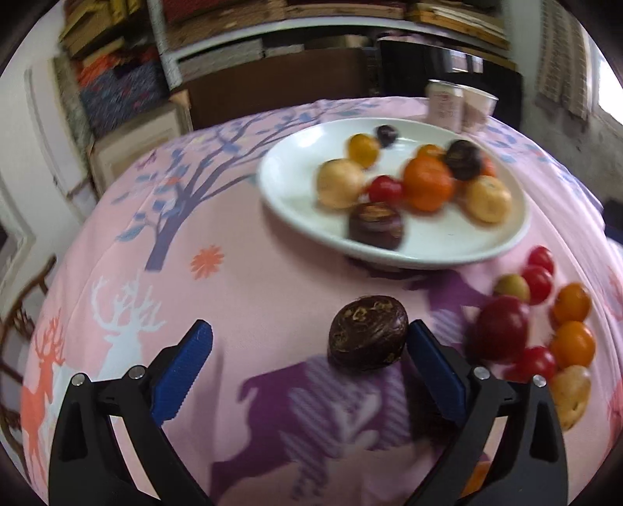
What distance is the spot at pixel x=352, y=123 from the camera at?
10.9 in

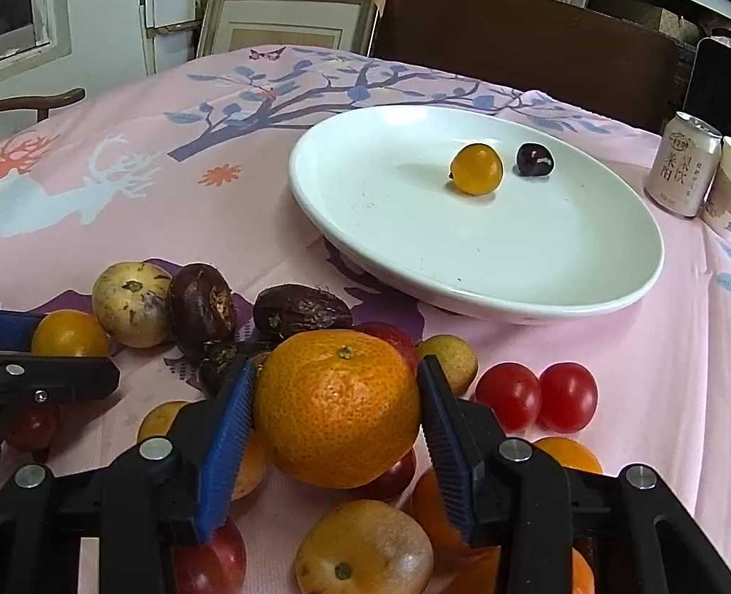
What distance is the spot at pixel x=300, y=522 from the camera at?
5.6 in

